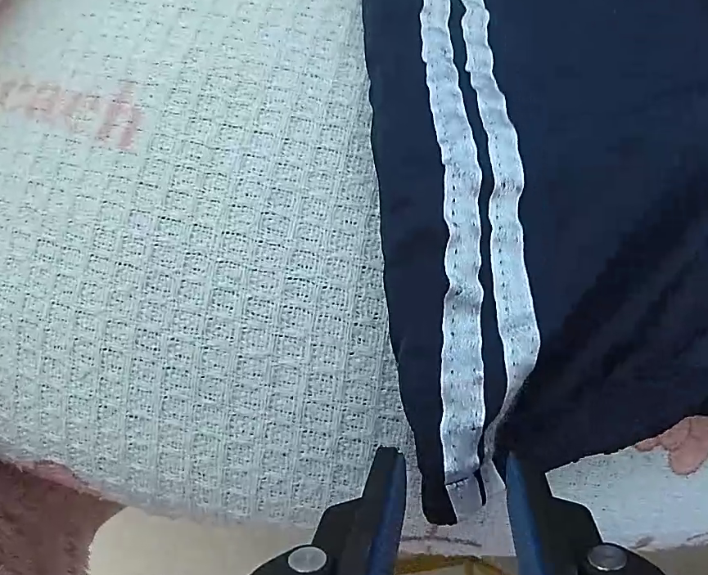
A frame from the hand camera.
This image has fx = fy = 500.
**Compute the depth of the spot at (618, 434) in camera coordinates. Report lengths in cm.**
roughly 12.3 centimetres

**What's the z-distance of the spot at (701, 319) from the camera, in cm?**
roughly 13.1 centimetres

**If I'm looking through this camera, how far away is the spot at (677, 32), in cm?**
roughly 15.5 centimetres

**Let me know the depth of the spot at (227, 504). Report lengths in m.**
roughly 0.131 metres

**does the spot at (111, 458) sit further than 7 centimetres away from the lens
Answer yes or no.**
yes

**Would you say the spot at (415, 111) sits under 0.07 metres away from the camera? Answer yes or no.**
no

